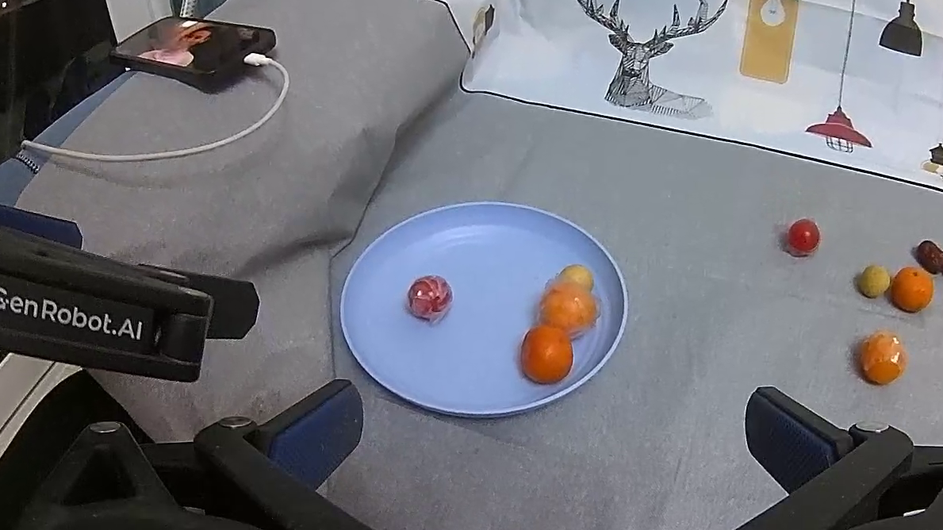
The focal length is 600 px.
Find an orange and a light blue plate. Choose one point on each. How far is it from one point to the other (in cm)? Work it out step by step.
Orange: pixel (544, 349), depth ≈ 37.0 cm
Light blue plate: pixel (496, 252), depth ≈ 46.6 cm
Difference across the image ≈ 7.2 cm
Depth difference = 46.6 − 37.0 = 9.6 cm
Straight-line distance = √(difference across the image² + depth difference²) = √(7.2² + 9.6²) = 12.0 cm
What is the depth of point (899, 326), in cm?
42.0
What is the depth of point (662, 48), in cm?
69.4
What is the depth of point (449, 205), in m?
0.475
